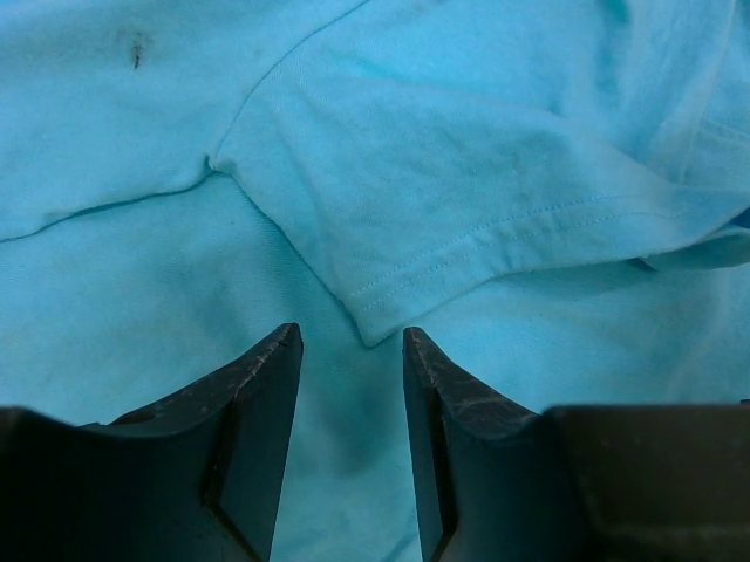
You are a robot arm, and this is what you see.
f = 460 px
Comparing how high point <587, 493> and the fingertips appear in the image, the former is lower.
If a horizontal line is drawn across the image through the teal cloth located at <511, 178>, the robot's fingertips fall below it.
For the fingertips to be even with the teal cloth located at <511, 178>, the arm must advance 4.2 centimeters.
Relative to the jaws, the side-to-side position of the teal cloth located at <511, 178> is 5.3 centimeters right.
